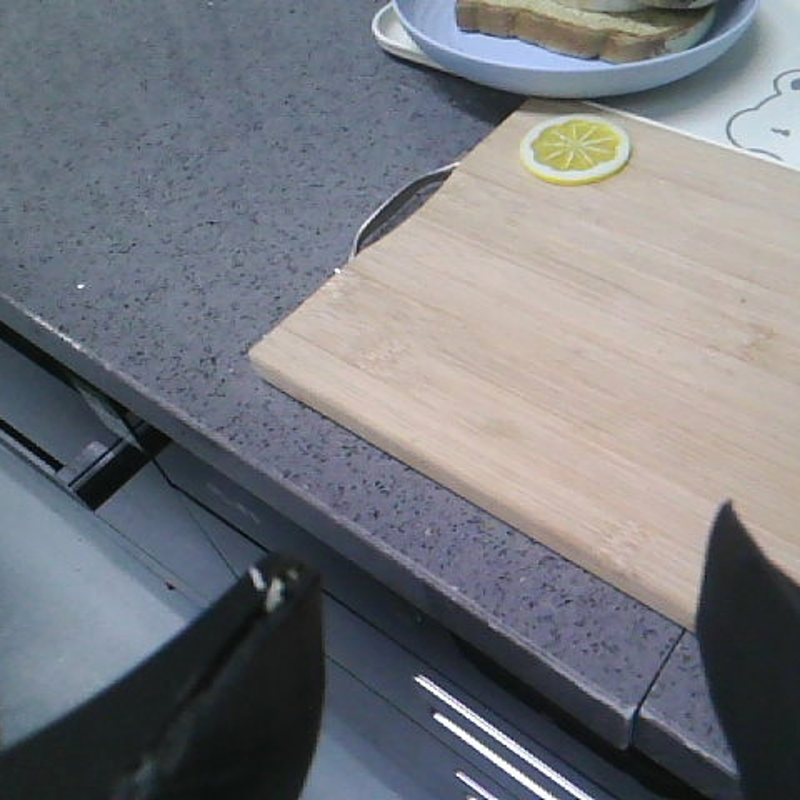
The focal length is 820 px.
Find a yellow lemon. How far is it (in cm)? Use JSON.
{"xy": [580, 149], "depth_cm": 43.5}
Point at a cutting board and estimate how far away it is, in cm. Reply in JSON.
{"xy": [677, 337], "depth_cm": 35.3}
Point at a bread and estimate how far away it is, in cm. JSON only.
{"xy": [617, 37], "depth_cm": 47.6}
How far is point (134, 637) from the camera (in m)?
1.091
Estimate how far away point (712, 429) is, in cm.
32.2
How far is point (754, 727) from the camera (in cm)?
9.4
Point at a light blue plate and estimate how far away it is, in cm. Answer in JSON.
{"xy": [510, 65], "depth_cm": 45.0}
